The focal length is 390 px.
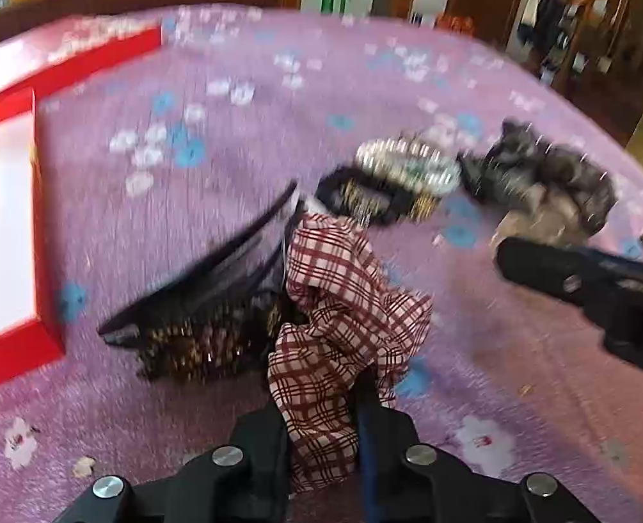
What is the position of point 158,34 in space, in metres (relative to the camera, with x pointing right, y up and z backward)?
(-0.204, 0.287, -0.404)

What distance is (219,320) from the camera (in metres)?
0.129

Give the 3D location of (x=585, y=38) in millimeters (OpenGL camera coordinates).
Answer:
(2111, 1831, -2265)

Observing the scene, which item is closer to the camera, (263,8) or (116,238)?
(116,238)

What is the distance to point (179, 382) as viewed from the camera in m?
0.142

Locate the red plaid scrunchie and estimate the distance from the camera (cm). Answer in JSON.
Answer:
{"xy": [341, 312], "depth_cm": 11.0}

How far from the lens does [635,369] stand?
0.167m

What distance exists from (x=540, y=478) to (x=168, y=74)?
428 mm

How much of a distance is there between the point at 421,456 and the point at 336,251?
0.060m

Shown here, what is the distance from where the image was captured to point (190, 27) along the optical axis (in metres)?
0.486

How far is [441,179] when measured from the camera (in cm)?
24.5

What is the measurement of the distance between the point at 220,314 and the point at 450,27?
14.501ft

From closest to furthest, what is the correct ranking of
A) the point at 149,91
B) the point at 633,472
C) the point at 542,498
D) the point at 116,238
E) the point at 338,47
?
the point at 542,498, the point at 633,472, the point at 116,238, the point at 149,91, the point at 338,47

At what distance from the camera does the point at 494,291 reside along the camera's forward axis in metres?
0.196

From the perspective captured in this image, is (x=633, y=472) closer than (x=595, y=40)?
Yes

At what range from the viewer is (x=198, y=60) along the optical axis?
38.7 centimetres

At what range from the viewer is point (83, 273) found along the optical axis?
17.2 centimetres

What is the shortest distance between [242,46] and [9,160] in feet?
1.045
